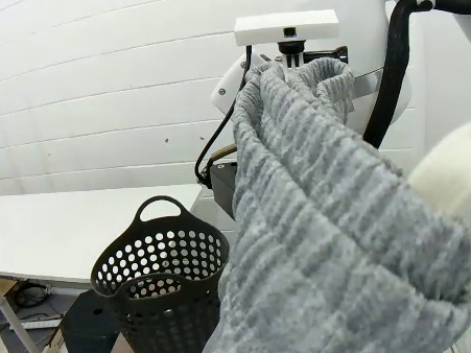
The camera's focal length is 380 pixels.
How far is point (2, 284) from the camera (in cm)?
222.2
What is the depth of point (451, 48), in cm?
133.1
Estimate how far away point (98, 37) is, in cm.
155.6
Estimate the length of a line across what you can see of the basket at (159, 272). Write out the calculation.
Actual size: about 26.1 cm
Opposite edges: (126, 339), (209, 224)
Size in the image = sqrt((209 - 126)^2 + (339 - 224)^2) = 142 px
